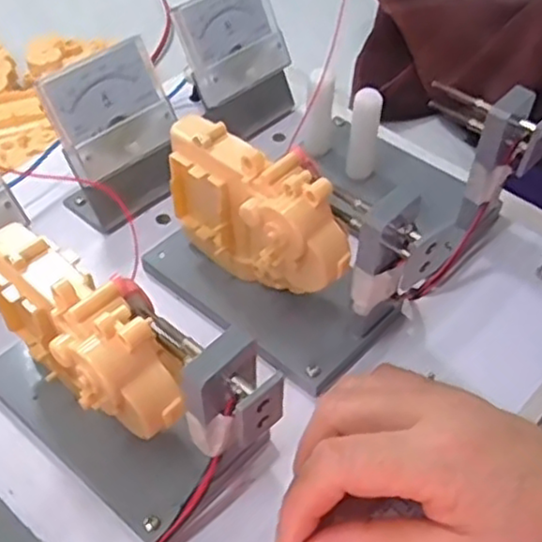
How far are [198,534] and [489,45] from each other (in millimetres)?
444

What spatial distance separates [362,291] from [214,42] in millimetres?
188

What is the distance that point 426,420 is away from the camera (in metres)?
0.25

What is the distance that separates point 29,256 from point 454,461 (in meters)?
0.17

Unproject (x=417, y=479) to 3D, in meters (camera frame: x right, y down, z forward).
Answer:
(0.052, 0.074, 0.234)

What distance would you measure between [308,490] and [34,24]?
0.56m

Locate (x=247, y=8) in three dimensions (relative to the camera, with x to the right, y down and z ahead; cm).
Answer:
(-1.4, -15.3, 41.8)

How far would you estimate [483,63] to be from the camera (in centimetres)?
55.7

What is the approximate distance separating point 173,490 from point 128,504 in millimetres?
19

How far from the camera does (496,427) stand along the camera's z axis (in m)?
0.25

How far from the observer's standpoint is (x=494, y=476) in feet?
0.76

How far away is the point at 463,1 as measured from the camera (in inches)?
23.65

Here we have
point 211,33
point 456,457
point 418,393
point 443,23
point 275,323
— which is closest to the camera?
point 456,457

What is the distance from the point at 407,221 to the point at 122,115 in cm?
17.3

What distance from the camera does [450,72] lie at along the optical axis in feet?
1.87

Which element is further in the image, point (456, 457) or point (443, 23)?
point (443, 23)

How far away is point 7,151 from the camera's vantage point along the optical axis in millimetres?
492

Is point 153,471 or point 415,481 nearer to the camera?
point 415,481

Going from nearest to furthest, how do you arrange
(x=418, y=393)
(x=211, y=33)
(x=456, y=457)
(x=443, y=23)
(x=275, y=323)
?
(x=456, y=457)
(x=418, y=393)
(x=275, y=323)
(x=211, y=33)
(x=443, y=23)

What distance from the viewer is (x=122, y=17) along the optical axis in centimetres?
66.4

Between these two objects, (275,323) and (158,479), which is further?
(275,323)

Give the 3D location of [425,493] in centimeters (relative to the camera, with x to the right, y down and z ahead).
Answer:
(5.5, 7.9, 23.5)

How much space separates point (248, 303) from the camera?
13.36 inches
